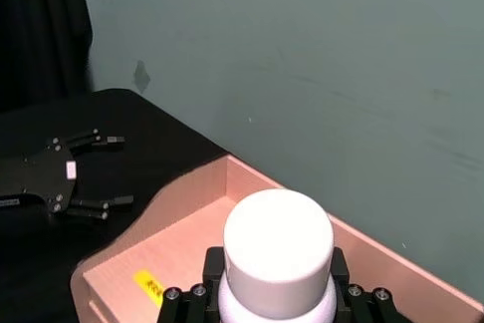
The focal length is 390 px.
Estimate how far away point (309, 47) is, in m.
0.511
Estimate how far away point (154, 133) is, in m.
0.743
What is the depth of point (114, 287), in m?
0.333
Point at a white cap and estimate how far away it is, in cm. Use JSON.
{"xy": [277, 231], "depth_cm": 12.2}
